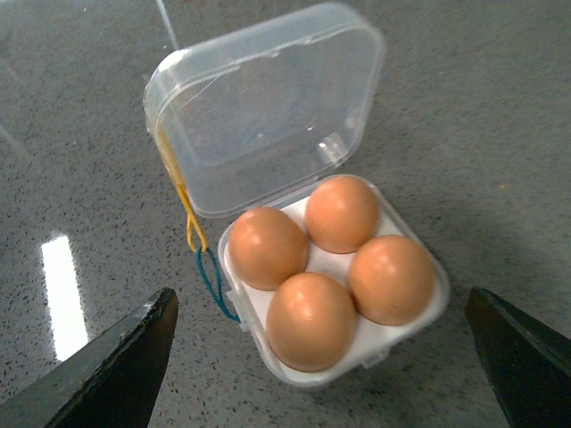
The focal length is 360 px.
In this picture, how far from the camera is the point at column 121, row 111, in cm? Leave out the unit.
33.0
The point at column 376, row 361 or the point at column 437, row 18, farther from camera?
point at column 437, row 18
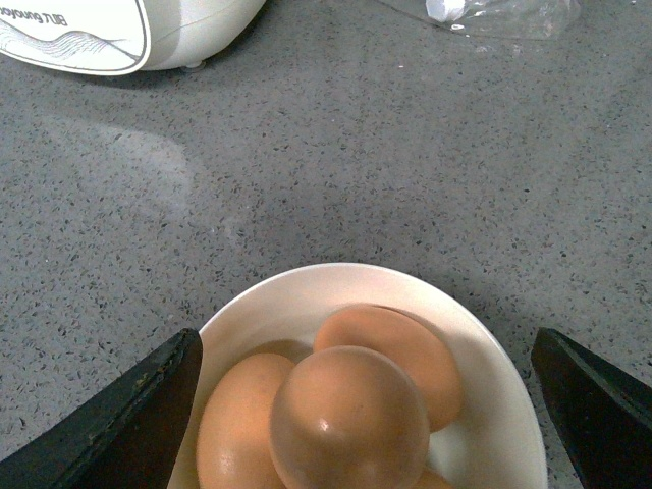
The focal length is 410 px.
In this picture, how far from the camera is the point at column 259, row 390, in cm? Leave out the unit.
13.0
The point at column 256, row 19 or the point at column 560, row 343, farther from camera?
point at column 256, row 19
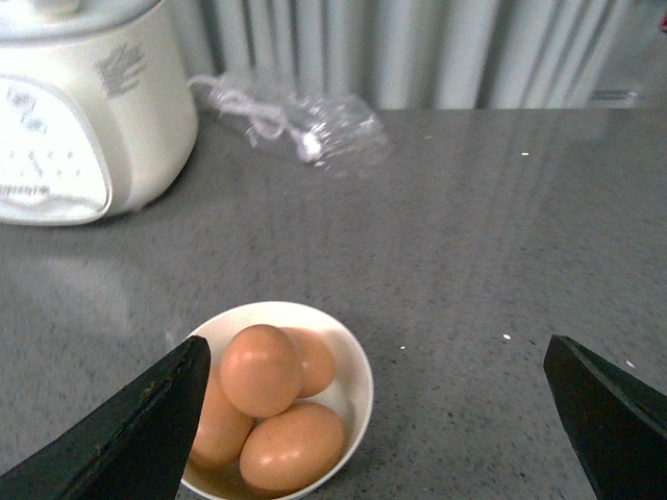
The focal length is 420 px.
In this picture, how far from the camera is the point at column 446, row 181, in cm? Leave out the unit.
45.6
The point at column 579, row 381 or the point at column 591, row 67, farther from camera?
point at column 591, row 67
